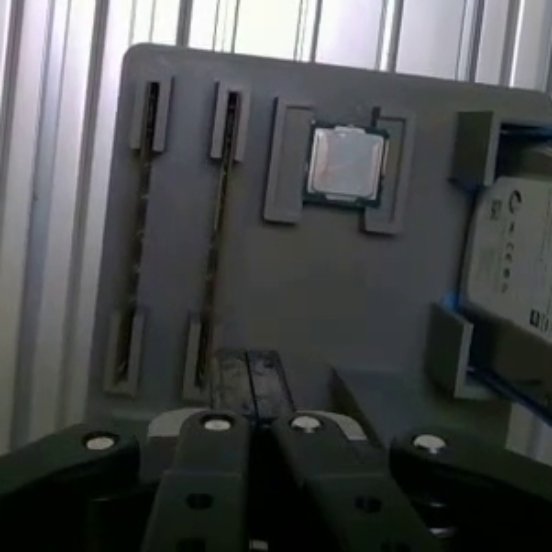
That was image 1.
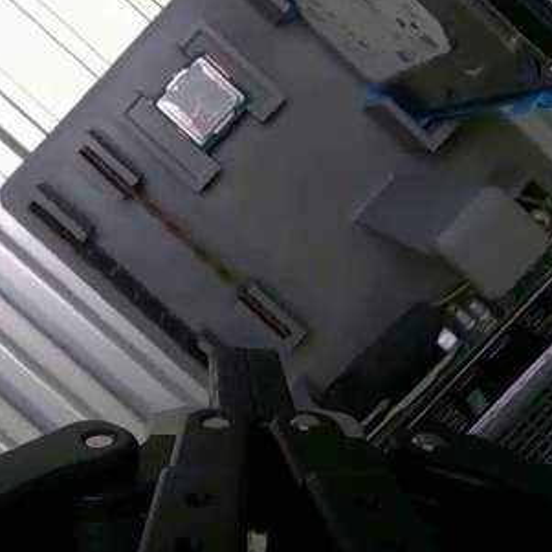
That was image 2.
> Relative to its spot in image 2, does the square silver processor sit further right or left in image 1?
right
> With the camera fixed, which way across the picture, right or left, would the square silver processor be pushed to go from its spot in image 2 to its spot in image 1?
right
